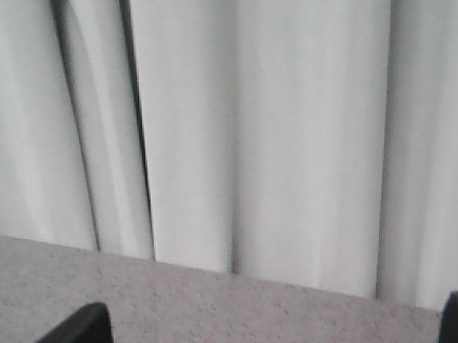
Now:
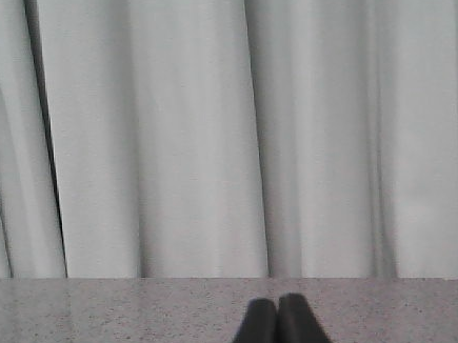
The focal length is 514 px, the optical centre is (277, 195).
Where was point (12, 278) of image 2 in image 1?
[99, 251]
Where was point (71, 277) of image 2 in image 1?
[159, 260]
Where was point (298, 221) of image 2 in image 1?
[422, 240]
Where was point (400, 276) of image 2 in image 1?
out of view
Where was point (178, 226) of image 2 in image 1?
[277, 223]
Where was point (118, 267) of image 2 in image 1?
[209, 260]
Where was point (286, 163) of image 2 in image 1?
[419, 171]
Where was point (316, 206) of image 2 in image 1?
[449, 230]
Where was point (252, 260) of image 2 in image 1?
[359, 277]
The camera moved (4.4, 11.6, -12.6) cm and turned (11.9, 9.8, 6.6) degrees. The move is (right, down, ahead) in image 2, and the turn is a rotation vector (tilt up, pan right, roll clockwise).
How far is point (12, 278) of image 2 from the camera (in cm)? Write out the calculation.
Same point in image 1: (99, 251)
Lens distortion: small
Corrected for the turn = (99, 251) rotated by (-11.9, -9.8, -6.6) degrees = (-4, 401)
Shift in y = 401 - 278 = 123 px
Pixels from centre = 401 - 195 = 206 px
Depth = (focal length * move down - pixels from centre * move ahead) / shift = (514 * 11.6 - 206 * (-12.6)) / 123 = (5962.4 - (-2595.6)) / 123 = 8558 / 123 = 69.6 cm
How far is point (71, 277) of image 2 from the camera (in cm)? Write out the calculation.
Same point in image 1: (159, 260)
Lens distortion: small
Corrected for the turn = (159, 260) rotated by (-11.9, -9.8, -6.6) degrees = (68, 401)
Shift in y = 401 - 277 = 124 px
Pixels from centre = 401 - 195 = 206 px
Depth = (focal length * move down - pixels from centre * move ahead) / shift = (514 * 11.6 - 206 * (-12.6)) / 124 = (5962.4 - (-2595.6)) / 124 = 8558 / 124 = 69.0 cm
